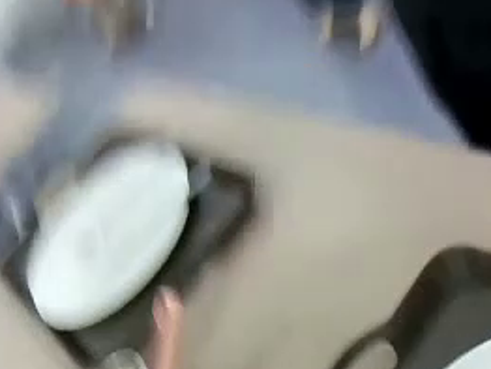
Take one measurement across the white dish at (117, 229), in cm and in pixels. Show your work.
Physical span ≈ 28.1 cm
Opposite edges: (37, 307), (184, 160)
Span in pixels = sqrt((184 - 37)^2 + (307 - 160)^2) = 208 px
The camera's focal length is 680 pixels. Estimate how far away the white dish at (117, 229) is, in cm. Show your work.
Depth = focal length * physical span / span in pixels = 680 * 28.1 / 208 = 91.9 cm
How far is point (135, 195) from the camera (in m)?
0.92
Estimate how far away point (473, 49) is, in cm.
77.7
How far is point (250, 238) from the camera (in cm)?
73.8
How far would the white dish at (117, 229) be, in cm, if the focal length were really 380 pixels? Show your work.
Depth = focal length * physical span / span in pixels = 380 * 28.1 / 208 = 51.3 cm
